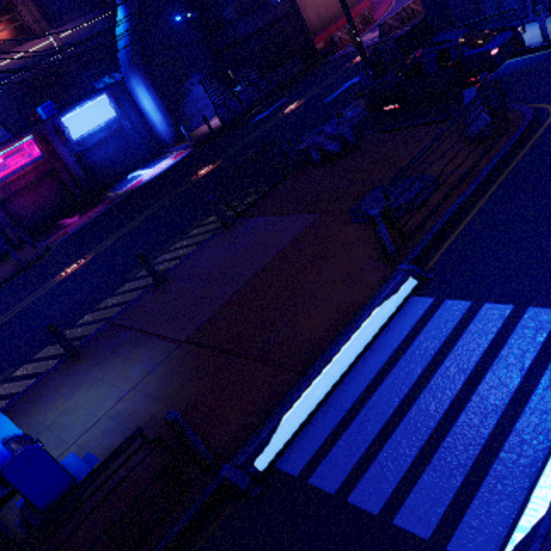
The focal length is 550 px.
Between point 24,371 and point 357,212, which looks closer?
point 357,212

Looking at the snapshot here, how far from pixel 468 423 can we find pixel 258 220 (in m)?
10.2

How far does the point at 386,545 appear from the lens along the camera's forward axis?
576 cm

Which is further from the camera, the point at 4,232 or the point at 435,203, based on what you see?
the point at 4,232

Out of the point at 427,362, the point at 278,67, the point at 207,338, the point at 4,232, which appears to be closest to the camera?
the point at 427,362

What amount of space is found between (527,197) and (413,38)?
1789 centimetres

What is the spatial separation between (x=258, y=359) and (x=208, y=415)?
1333mm

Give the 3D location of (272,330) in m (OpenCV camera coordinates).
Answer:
(-0.04, 1.04, 10.28)

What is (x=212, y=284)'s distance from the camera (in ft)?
44.2

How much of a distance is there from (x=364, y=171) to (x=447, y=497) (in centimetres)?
1064

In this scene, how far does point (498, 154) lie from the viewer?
471 inches

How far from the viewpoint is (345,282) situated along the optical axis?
10.5m

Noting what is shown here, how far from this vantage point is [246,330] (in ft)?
35.3

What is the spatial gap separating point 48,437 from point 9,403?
2.95 m

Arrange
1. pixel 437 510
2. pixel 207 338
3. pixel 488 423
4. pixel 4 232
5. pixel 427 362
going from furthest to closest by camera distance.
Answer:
pixel 4 232
pixel 207 338
pixel 427 362
pixel 488 423
pixel 437 510

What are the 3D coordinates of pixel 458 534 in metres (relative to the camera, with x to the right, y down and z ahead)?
(1.89, 2.68, 5.46)

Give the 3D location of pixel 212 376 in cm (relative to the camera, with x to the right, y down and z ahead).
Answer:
(-112, 183, 992)

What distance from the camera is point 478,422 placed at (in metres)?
6.50

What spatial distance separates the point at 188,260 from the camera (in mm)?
15745

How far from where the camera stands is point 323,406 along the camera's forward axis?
8092 mm

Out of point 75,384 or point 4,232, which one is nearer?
point 75,384

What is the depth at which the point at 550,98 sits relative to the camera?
1376 centimetres

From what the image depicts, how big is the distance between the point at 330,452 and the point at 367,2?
1811 inches
